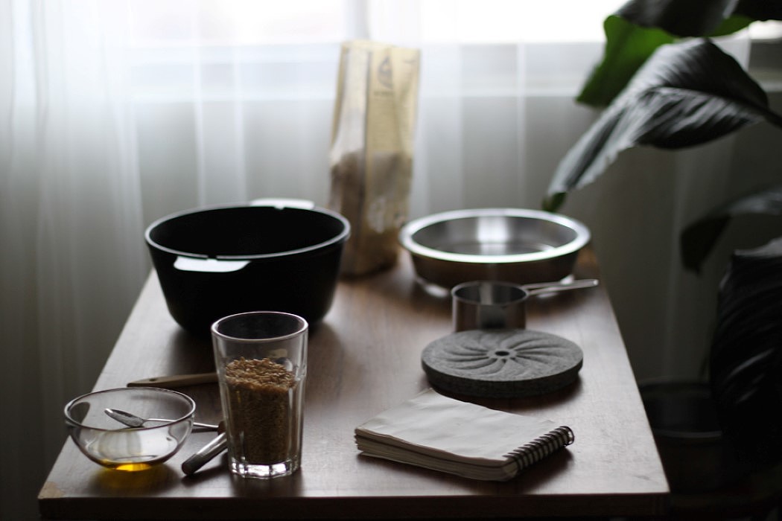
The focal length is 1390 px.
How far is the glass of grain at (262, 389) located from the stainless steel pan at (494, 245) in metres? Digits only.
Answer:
0.70
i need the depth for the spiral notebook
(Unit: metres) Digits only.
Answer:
1.30
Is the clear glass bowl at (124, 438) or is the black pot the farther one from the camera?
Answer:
black pot
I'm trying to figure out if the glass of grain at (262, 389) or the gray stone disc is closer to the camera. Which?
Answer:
glass of grain
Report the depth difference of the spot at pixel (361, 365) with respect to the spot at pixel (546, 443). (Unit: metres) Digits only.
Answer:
0.23
